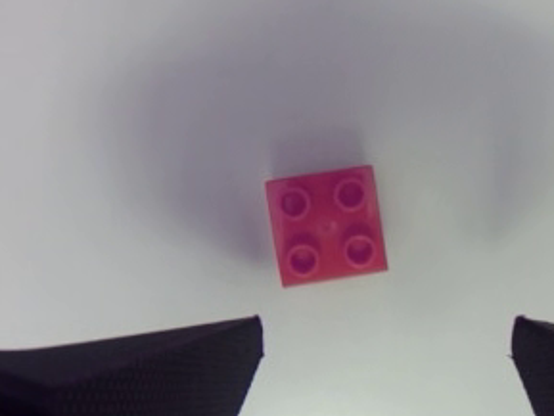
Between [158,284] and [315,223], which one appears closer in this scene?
[315,223]

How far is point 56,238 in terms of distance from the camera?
0.155m

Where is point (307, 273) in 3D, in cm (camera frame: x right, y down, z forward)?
(0.8, 1.8, 12.0)

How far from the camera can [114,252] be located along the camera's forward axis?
5.98 inches

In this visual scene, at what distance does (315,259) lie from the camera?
0.397ft

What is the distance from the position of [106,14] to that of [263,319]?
130 millimetres

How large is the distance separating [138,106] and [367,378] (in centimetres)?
12.5

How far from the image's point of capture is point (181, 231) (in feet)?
0.488

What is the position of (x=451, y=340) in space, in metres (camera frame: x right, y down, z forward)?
(0.059, 0.047, 0.138)

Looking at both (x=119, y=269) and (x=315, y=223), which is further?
(x=119, y=269)

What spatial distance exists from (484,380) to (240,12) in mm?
160

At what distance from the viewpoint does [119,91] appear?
0.497ft

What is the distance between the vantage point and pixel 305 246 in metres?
0.120

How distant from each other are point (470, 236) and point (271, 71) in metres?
0.089

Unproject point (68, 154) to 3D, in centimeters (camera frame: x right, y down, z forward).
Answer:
(-8.2, -2.0, 15.4)

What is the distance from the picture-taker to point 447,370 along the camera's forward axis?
0.138 m

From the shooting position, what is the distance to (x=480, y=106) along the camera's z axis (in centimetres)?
13.7

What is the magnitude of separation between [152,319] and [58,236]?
49 mm

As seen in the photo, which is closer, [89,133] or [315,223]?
[315,223]

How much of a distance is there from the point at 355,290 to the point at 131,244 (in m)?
0.081

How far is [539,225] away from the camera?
5.28 inches
